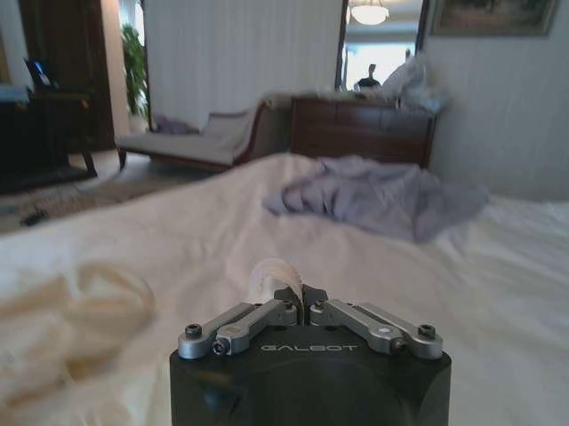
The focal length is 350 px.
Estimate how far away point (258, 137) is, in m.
2.941
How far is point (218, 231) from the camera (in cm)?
72.2
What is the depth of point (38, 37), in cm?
383.6
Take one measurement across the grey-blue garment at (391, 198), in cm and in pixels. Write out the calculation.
True span ≈ 48.5 cm
Edges: (299, 180), (473, 215)
Span in pixels = √((473 − 299)² + (215 − 180)²) = 177 px
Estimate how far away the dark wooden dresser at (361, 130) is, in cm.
278.0
